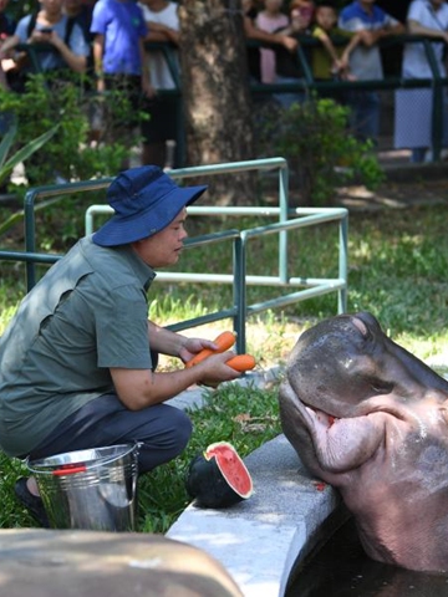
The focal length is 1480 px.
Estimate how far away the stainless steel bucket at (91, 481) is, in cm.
479.3
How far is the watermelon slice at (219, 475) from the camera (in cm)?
500.4
